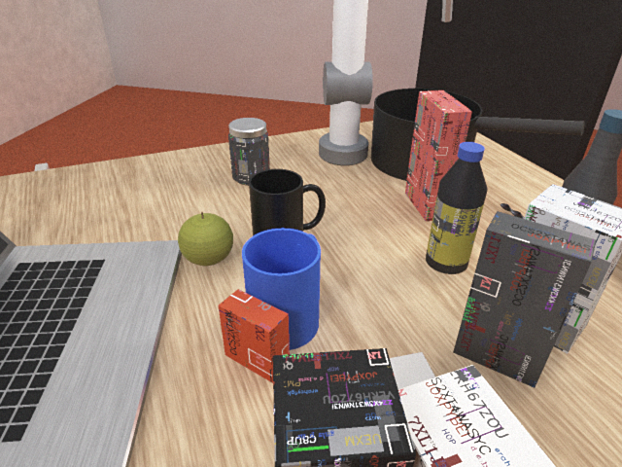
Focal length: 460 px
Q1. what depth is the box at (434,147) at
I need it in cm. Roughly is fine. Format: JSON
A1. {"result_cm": 68}

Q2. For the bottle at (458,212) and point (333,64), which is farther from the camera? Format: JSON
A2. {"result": "point (333,64)"}

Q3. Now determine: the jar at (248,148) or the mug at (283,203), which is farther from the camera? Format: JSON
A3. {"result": "jar"}

